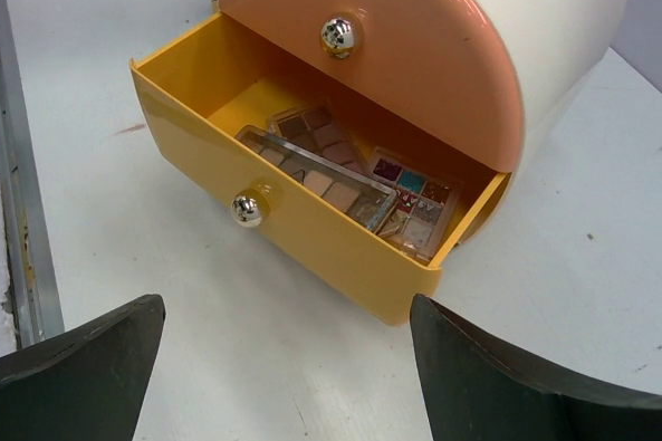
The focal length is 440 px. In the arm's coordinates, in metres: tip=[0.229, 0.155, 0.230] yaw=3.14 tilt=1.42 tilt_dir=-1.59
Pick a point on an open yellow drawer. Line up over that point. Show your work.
Open yellow drawer: at (284, 247)
Where the gripper would land: (281, 421)
Offset right in the picture ≈ -0.002 m
Offset up in the picture ≈ 0.090 m
Picture right, in the arm's axes = (cos(yaw), sin(yaw)) = (cos(3.14), sin(3.14)) = (-1.000, 0.002)
Picture up, in the arm's axes = (-sin(yaw), cos(yaw)) = (-0.002, -1.000)
Move = offset right × picture right + offset up × picture up = -0.002 × (-1.000, 0.002) + 0.090 × (-0.002, -1.000) = (0.002, -0.090) m
Target = tip + move = (0.229, 0.155) + (0.002, -0.090) = (0.231, 0.065) m
Length of the move = √(0.002² + (-0.090)²) = 0.090 m
Lined up to begin with (within 0.02 m)? 0.090 ≥ 0.02, so no
